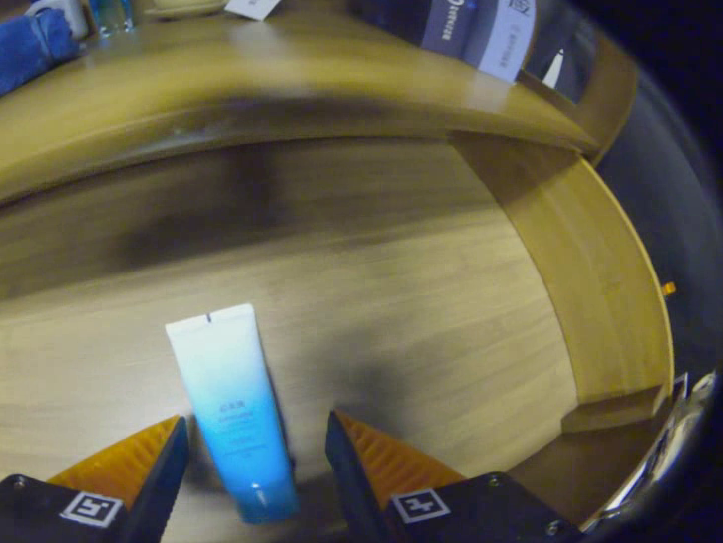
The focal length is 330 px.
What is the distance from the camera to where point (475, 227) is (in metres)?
0.245

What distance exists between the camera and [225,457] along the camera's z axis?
0.111 meters

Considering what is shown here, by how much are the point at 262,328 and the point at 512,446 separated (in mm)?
183

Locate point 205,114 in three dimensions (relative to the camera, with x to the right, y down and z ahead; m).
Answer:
(-0.043, -0.058, 0.082)

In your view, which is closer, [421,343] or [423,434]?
[423,434]

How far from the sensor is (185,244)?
6.87 inches

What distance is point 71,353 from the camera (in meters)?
0.121

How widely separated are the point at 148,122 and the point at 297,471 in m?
0.184

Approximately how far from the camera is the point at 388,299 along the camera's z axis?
19.1 cm

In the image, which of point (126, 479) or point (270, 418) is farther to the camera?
point (270, 418)

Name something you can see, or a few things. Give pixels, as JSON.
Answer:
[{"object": "white-to-blue tube", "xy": [235, 409]}, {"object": "worktop", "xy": [213, 99]}]

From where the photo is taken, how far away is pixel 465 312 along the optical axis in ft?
0.665

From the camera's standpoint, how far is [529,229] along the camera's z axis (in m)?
0.241

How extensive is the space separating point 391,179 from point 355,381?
0.561ft

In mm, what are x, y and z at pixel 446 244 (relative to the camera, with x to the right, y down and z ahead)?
(61, -23, 227)

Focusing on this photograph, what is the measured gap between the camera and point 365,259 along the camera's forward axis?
0.662ft

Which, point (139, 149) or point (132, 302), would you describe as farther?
point (132, 302)

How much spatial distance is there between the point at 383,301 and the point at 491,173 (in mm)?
176
